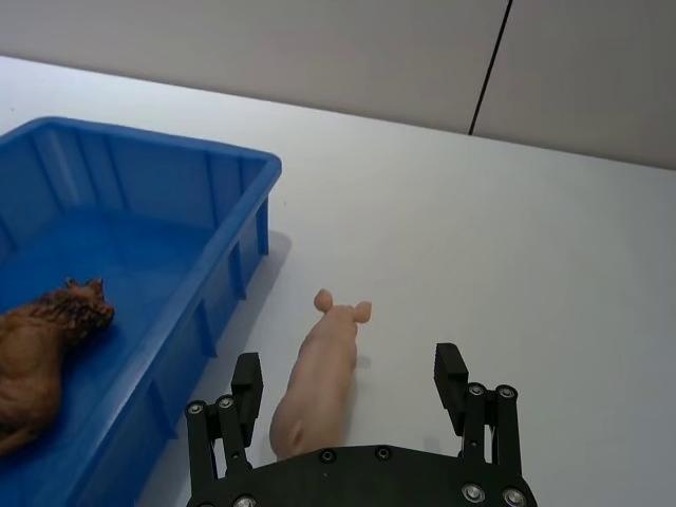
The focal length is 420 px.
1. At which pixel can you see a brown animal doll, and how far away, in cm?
x=32, y=360, 19.5 centimetres
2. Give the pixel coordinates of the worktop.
x=528, y=211
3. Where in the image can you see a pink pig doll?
x=318, y=386
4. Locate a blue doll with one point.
I'd need a view that shows the blue doll, and this one doesn't.
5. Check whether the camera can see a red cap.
No
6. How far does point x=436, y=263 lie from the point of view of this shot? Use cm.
32.6 centimetres
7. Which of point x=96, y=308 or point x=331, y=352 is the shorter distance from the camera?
Point x=331, y=352
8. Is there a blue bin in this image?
Yes
